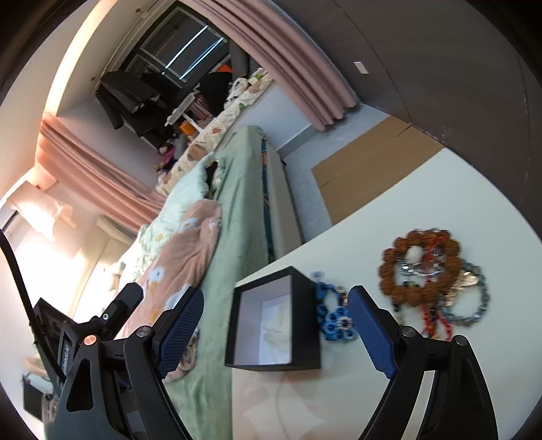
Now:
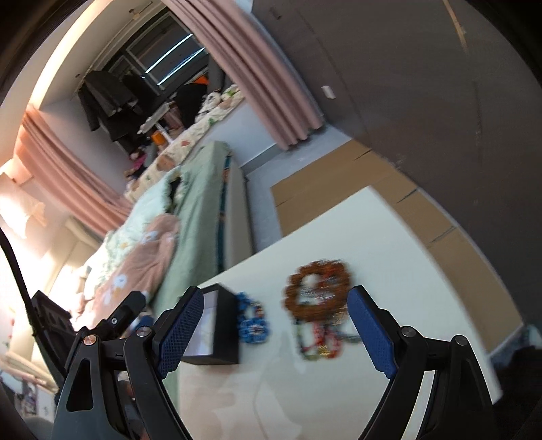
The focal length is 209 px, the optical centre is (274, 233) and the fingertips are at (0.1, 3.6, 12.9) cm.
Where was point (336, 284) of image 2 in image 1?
[442, 256]
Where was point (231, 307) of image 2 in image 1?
[309, 295]
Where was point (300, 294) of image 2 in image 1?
[398, 273]
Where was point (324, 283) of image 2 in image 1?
[428, 257]
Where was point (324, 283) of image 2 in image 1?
[428, 256]
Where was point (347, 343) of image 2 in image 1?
[461, 328]
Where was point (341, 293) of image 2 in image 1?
[452, 267]
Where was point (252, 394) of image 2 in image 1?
[342, 405]
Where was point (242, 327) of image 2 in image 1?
[327, 321]
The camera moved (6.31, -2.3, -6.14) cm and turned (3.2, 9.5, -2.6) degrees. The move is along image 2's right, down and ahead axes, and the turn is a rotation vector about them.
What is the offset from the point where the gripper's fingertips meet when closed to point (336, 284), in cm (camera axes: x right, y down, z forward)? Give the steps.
Same point in image 1: (442, 256)
Lens distortion: too large to triangulate
Estimated depth ≈ 23.7 cm
Right of the camera ≈ 7.5 cm
Down from the camera ≈ 6.1 cm
Offset = (right, down, depth) - fingertips = (7.5, 6.1, 23.7) - (0.1, 3.6, 12.9) = (7.4, 2.5, 10.8) cm
Is that point where the fingertips would close? no
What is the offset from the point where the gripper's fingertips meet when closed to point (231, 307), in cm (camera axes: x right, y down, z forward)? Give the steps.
Same point in image 1: (309, 295)
Lens distortion: too large to triangulate
Estimated depth ≈ 30.2 cm
Right of the camera ≈ -6.5 cm
Down from the camera ≈ 11.3 cm
Offset = (right, down, depth) - fingertips = (-6.5, 11.3, 30.2) - (0.1, 3.6, 12.9) = (-6.6, 7.7, 17.3) cm
Is that point where the fingertips would close? no
